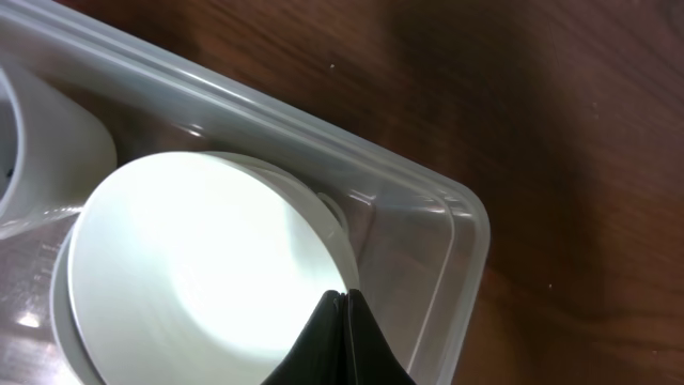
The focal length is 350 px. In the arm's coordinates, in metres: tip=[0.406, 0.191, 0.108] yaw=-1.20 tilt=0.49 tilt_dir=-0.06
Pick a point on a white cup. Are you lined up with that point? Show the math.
White cup: pixel (58, 154)
Where the gripper would land: (296, 251)
Offset right in the picture ≈ -0.090 m
Offset up in the picture ≈ 0.047 m
Picture right, in the arm's axes = (cos(yaw), sin(yaw)) = (cos(-1.20), sin(-1.20)) = (0.362, -0.932)
Picture up, in the arm's axes = (-sin(yaw), cos(yaw)) = (0.932, 0.362)
Move = offset right × picture right + offset up × picture up = -0.090 × (0.362, -0.932) + 0.047 × (0.932, 0.362) = (0.011, 0.101) m
New position = tip + move = (0.406, 0.191) + (0.011, 0.101) = (0.417, 0.292) m
Length of the move = √(0.011² + 0.101²) = 0.102 m
Lined up (within 0.02 m)? 0.102 ≥ 0.02, so no
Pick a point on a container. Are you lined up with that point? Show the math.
Container: pixel (167, 105)
Where the gripper would land: (296, 251)
Offset right in the picture ≈ -0.072 m
Offset up in the picture ≈ 0.082 m
Picture right, in the arm's axes = (cos(yaw), sin(yaw)) = (cos(-1.20), sin(-1.20)) = (0.362, -0.932)
Picture up, in the arm's axes = (-sin(yaw), cos(yaw)) = (0.932, 0.362)
Move = offset right × picture right + offset up × picture up = -0.072 × (0.362, -0.932) + 0.082 × (0.932, 0.362) = (0.050, 0.097) m
New position = tip + move = (0.406, 0.191) + (0.050, 0.097) = (0.456, 0.288) m
Length of the move = √(0.050² + 0.097²) = 0.109 m
Lined up (within 0.02 m)? 0.109 ≥ 0.02, so no
